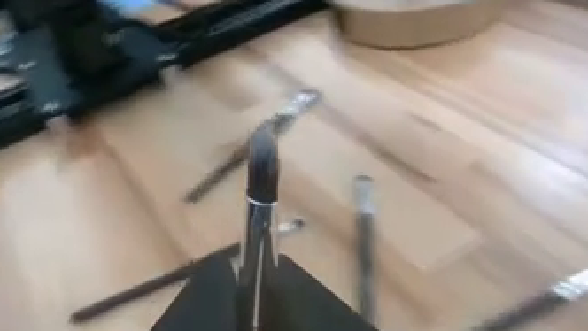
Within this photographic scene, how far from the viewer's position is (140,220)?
35.7 centimetres

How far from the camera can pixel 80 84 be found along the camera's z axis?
1.566 ft

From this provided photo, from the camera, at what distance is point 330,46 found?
0.508 metres

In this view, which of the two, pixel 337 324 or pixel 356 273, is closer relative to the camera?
pixel 337 324

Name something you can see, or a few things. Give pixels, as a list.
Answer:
- makeup brush (255, 190)

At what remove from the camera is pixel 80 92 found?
1.533 ft

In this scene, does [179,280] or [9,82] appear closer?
[179,280]

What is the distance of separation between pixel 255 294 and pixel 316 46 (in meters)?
0.436

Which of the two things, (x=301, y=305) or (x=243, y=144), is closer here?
(x=301, y=305)

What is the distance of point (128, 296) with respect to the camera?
307 millimetres

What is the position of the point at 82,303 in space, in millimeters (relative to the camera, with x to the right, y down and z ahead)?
(-119, 78, 307)

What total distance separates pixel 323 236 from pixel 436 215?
6.2cm

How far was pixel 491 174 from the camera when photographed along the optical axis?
35.5 cm

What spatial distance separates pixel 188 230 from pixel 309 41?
9.63 inches

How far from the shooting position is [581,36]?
0.465 metres

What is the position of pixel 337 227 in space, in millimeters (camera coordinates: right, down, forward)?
(23, 35, 334)

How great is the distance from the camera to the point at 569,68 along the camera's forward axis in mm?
432

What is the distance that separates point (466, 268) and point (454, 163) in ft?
0.273
